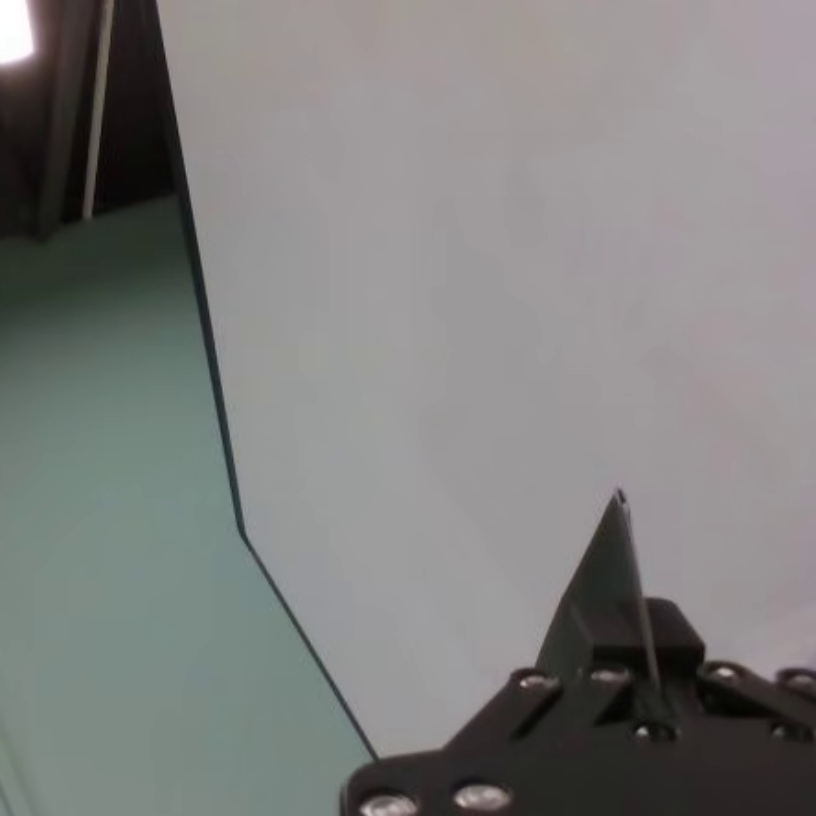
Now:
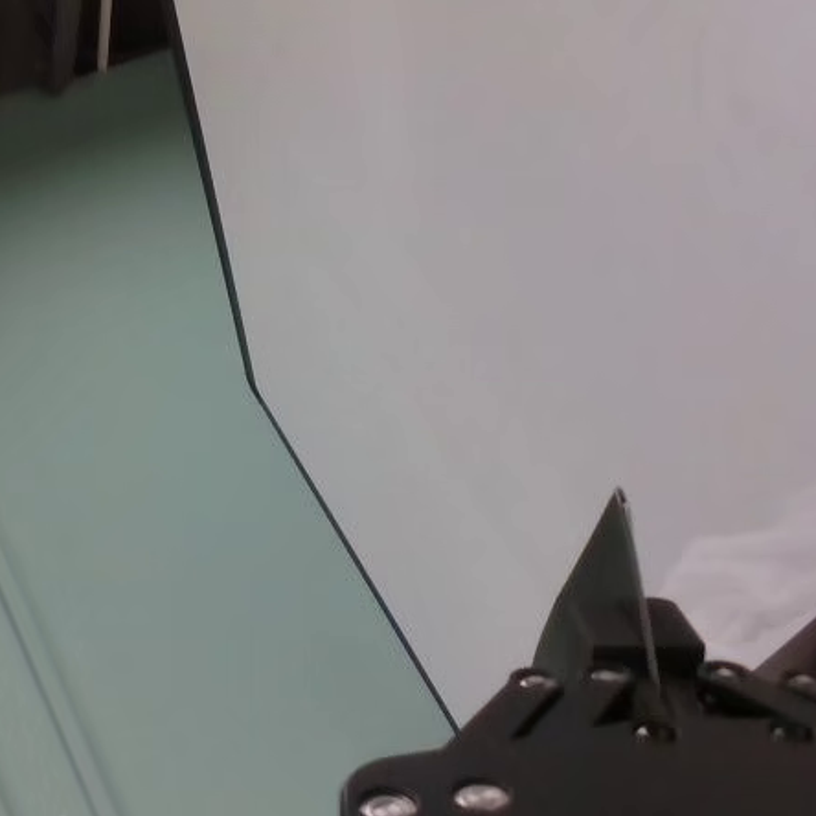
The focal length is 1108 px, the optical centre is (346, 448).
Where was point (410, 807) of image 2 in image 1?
on the gripper
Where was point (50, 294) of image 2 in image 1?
[32, 433]
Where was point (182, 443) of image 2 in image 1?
[159, 580]
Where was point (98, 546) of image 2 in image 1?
[74, 684]
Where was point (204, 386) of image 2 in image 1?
[181, 524]
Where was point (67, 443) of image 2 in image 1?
[45, 580]
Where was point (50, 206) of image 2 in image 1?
[34, 348]
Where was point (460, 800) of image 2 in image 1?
on the gripper
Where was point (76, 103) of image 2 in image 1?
[61, 250]
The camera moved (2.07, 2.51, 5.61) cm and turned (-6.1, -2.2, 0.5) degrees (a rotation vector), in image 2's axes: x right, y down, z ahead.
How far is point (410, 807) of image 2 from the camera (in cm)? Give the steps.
In image 1: it moves with the camera, so can't triangulate
Estimated depth ~ 10.9 cm
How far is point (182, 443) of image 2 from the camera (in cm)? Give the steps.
In image 1: (159, 580)
Lens distortion: small
With the camera's turn undone = (159, 580) rotated by (6.1, 2.2, -0.5) degrees = (204, 462)
Disparity in x = 204 - 182 = 22 px
Pixels from centre = 204 - 346 = -142 px
Depth = (focal length * move right - pixels from centre * move ahead) / disparity = (1108 * 2.07 - (-142) * 5.61) / 22 = (2293.56 - (-796.62)) / 22 = 3090.18 / 22 = 140.5 cm
